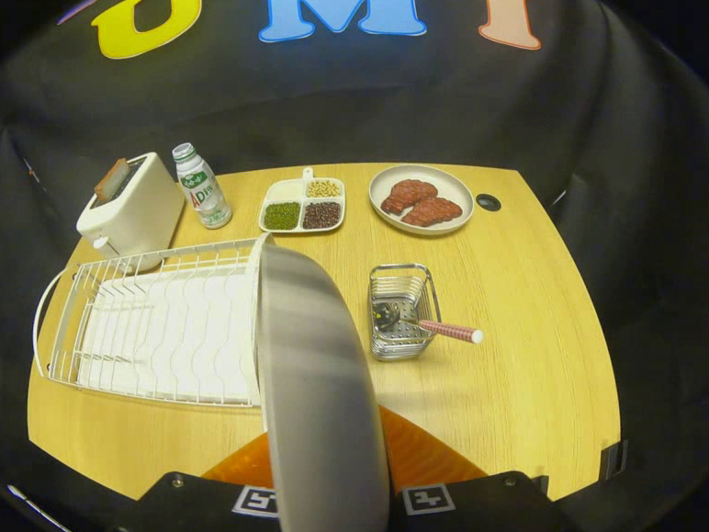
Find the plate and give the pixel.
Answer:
(319, 391)

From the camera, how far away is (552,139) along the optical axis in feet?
2.163

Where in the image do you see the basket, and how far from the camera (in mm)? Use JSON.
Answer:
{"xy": [403, 310], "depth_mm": 407}

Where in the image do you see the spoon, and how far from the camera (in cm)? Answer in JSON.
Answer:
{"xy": [438, 325], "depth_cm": 28.7}

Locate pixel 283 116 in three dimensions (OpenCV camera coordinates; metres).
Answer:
(-0.162, -0.407, 0.611)

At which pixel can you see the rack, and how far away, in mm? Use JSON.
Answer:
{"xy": [158, 332], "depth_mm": 392}

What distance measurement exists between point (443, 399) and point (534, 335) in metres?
0.187

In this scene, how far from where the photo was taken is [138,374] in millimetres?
343

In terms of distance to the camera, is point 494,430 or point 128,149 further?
point 128,149

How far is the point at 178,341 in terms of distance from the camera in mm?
382

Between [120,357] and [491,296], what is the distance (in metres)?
0.613

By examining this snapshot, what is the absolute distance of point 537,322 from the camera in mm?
406

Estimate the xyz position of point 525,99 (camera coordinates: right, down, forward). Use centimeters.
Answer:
(43.9, -50.9, 56.7)

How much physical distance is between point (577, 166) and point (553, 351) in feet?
2.287

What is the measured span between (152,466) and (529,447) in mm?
532

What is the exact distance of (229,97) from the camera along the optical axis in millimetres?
540

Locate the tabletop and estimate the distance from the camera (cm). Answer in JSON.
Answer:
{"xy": [534, 382], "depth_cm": 34.0}

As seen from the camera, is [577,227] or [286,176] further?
[577,227]

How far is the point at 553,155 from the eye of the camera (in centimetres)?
71.2

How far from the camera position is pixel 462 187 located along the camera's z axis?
57.1cm

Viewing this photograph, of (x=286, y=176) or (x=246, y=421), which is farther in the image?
(x=286, y=176)

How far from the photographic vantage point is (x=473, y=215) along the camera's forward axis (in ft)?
1.856
